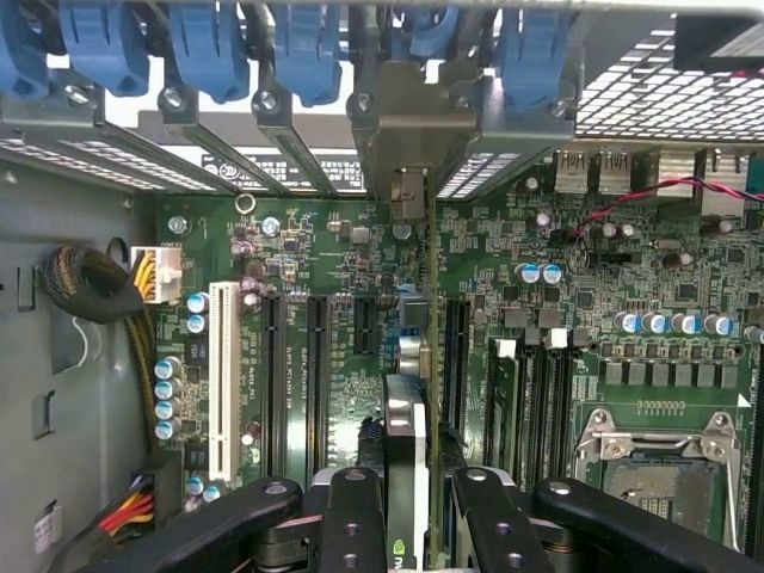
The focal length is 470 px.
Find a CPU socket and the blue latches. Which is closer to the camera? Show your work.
CPU socket: at (657, 467), depth ~ 21.2 cm
Blue latches: at (209, 49), depth ~ 8.4 cm
Depths: 8.4 < 21.2
Closer to the camera: blue latches
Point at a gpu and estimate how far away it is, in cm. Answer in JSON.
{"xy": [405, 445], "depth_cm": 12.8}
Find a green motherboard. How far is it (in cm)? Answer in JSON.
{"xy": [300, 245], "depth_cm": 20.9}
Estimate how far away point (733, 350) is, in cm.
21.0
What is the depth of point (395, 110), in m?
0.099
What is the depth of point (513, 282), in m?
0.209
